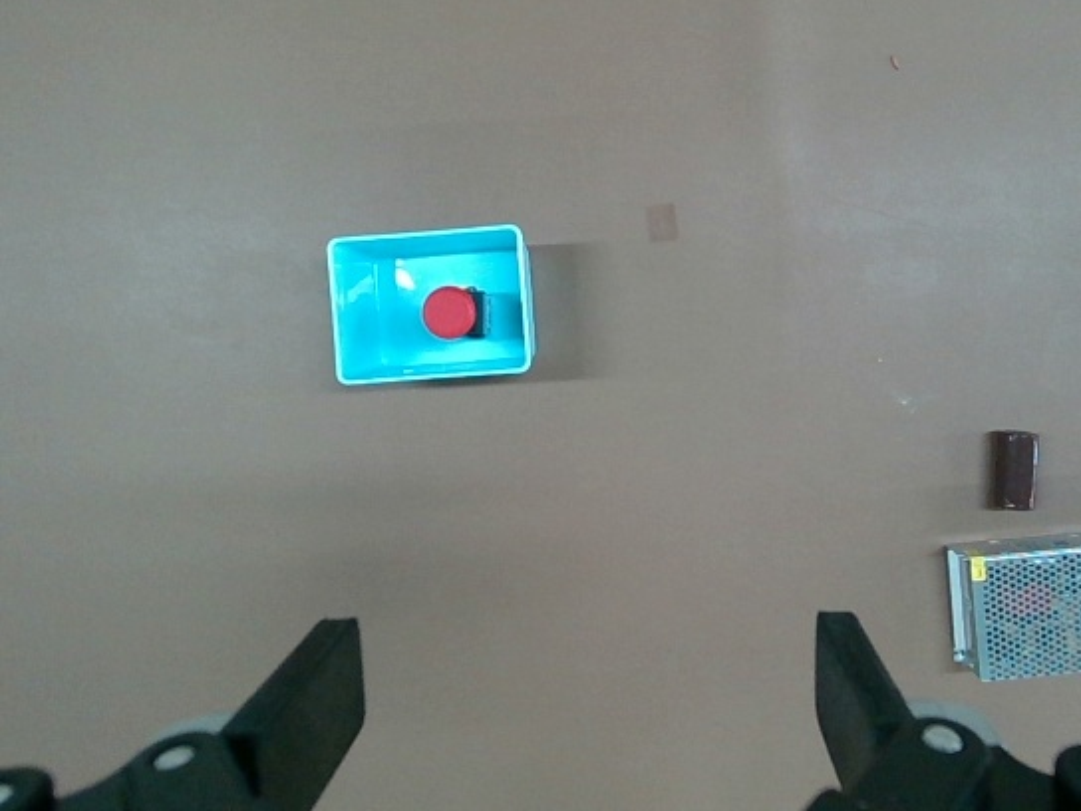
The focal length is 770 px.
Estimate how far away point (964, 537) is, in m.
0.628
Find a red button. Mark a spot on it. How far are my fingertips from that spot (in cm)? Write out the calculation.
Where the fingertips would meet: at (593, 633), depth ~ 16.4 cm
Red button: at (452, 305), depth ~ 55.1 cm
Forward = object depth - fingertip depth = 55.1 - 16.4 = 38.7 cm
Right of the fingertips ~ -12.5 cm
Down from the fingertips ~ -8.9 cm
Straight-line distance = sqrt(forward**2 + right**2 + down**2) = sqrt(38.7**2 + (-12.5)**2 + (-8.9)**2) = 41.6 cm
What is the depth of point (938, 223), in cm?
62.3
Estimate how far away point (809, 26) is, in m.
0.622
